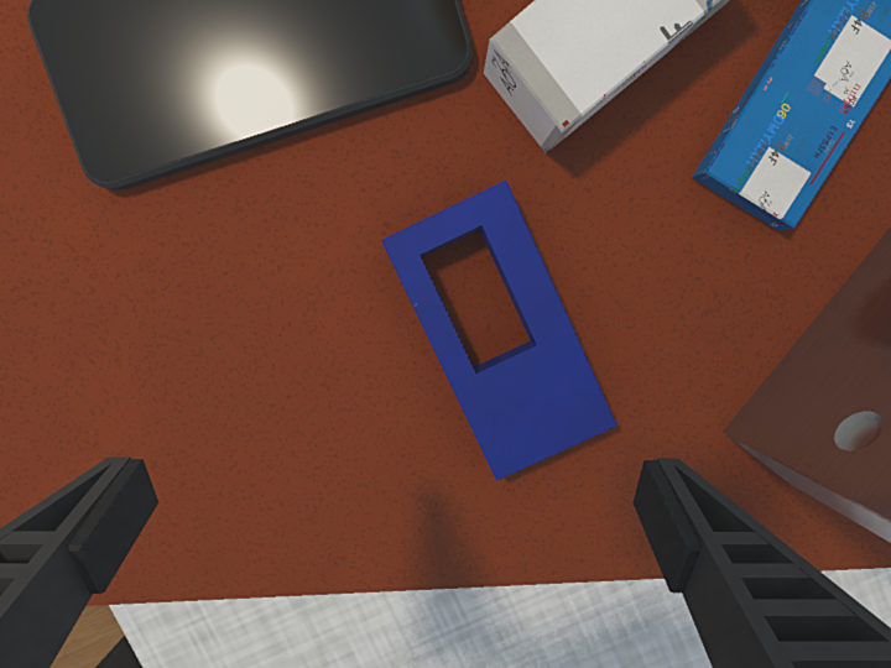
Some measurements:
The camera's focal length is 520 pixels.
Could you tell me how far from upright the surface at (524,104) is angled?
0°
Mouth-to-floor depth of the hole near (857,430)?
0.3 cm
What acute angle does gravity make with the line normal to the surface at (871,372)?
90°
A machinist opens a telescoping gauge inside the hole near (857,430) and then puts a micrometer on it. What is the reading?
1.4 cm
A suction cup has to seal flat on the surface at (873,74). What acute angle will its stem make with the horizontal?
90°
